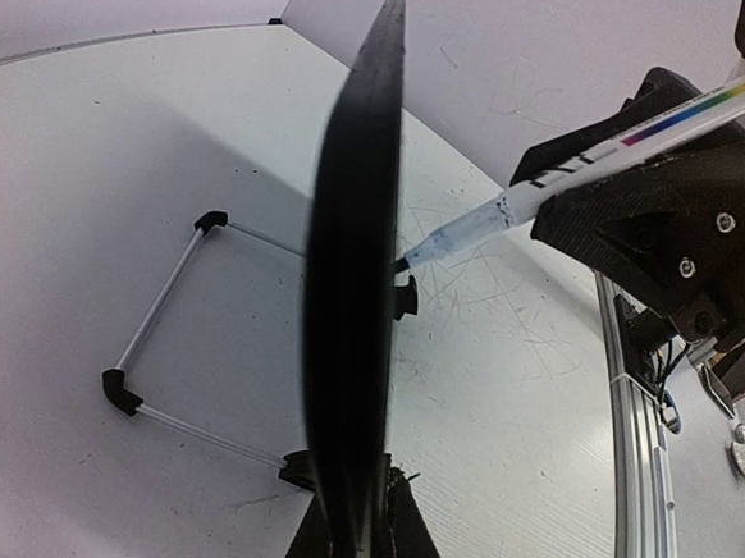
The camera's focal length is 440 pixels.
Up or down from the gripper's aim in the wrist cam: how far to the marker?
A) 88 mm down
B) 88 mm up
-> B
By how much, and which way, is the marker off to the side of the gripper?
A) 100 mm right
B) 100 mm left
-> A
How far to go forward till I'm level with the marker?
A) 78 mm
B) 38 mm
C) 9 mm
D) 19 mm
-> B
